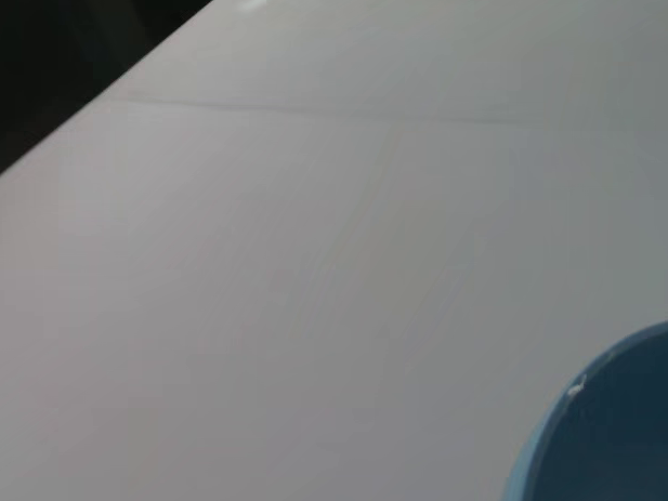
> The point at (9, 186) and the point at (152, 450): which is further from the camera? Answer in a sentence.
Ranking the point at (9, 186) and the point at (152, 450) by depth, the farther comes out as the point at (9, 186).
> Give me the range from the camera to the point at (585, 277). A rough figure will do. Answer in a sentence.
The distance from the camera to the point at (585, 277) is 45 cm.
> what depth is the point at (68, 134) at
A rough figure will do. Answer in a sentence.
From the viewpoint of this photo, the point at (68, 134) is 72 cm away.
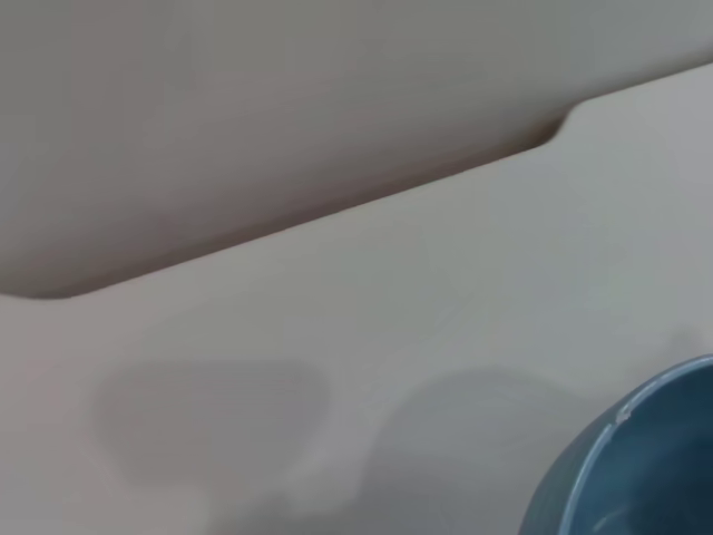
> The point at (145, 424) and the point at (426, 55): which is further from the camera? Answer in a sentence.
Ranking the point at (145, 424) and the point at (426, 55) by depth, the farther comes out as the point at (426, 55).
> Give me the range from the camera to the point at (257, 116). A rough figure will do. Answer in a sentence.
The distance from the camera to the point at (257, 116) is 35 cm.
> what depth is the point at (679, 54) at
A rough figure will do. Answer in a sentence.
From the viewpoint of this photo, the point at (679, 54) is 52 cm away.
